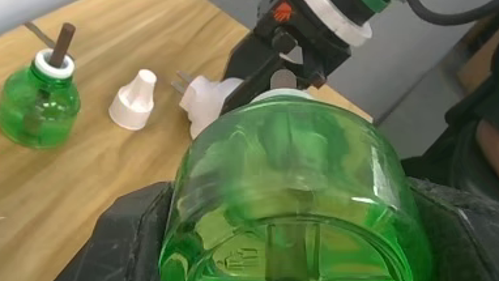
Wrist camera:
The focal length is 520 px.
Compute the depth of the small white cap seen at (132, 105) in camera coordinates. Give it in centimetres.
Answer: 32.9 centimeters
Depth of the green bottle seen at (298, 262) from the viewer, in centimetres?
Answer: 7.9 centimeters
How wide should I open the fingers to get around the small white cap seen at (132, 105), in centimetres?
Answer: 2.3 centimeters
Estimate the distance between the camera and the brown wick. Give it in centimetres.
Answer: 27.3 centimeters
